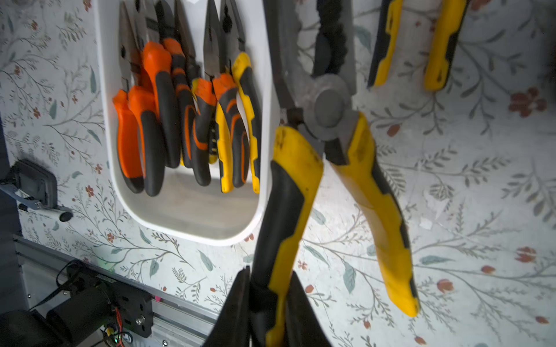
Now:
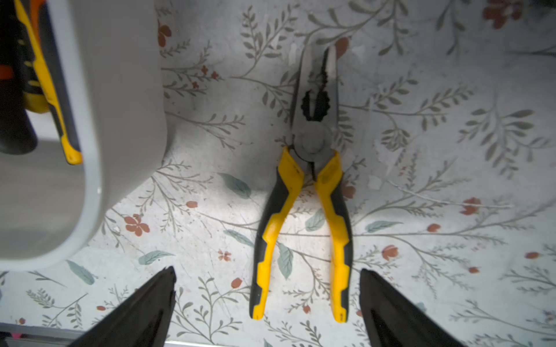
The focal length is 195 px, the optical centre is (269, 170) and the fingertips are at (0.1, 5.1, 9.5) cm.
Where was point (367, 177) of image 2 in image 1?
[419, 218]
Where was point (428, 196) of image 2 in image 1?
[479, 240]
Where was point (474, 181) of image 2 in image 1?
[525, 232]
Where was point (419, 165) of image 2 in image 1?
[466, 214]
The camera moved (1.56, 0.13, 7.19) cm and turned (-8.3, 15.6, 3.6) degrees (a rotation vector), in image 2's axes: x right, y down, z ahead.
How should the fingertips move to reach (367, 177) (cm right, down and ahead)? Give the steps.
In image 1: (419, 218)
Lens distortion: small
Without the rotation = (419, 218) rotated by (8.3, -15.6, -3.6) degrees = (347, 178)
Parallax in x = 347 − 367 = -20 px
Pixels from centre = 347 − 269 = 78 px
Depth = (focal length × move right − pixels from centre × move ahead) / parallax = (195 × 1.56 − 78 × 7.19) / (-20) = (304.2 − 560.82) / (-20) = -256.62 / (-20) = 12.8 cm
Right of the camera = (x − centre x) × depth / focal length = (367 − 269) × 12.8 / 195 = 6.4 cm
Down from the camera = (y − centre y) × depth / focal length = (177 − 170) × 12.8 / 195 = 0.5 cm
From the fingertips = (right, down, depth) − fingertips = (6.4, 0.5, 12.8) − (0.1, 5.1, 9.5) = (6.3, -4.6, 3.3) cm
Between the fingers? no
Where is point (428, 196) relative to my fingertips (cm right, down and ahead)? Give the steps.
In image 1: (479, 240)
Lens distortion: small
Without the rotation = (479, 240) rotated by (8.3, -15.6, -3.6) degrees = (387, 190)
Parallax in x = 387 − 428 = -41 px
Pixels from centre = 387 − 269 = 118 px
Depth = (focal length × move right − pixels from centre × move ahead) / parallax = (195 × 1.56 − 118 × 7.19) / (-41) = (304.2 − 848.42) / (-41) = -544.22 / (-41) = 13.3 cm
Right of the camera = (x − centre x) × depth / focal length = (428 − 269) × 13.3 / 195 = 10.8 cm
Down from the camera = (y − centre y) × depth / focal length = (196 − 170) × 13.3 / 195 = 1.8 cm
From the fingertips = (right, down, depth) − fingertips = (10.8, 1.8, 13.3) − (0.1, 5.1, 9.5) = (10.7, -3.3, 3.8) cm
Between the fingers? no
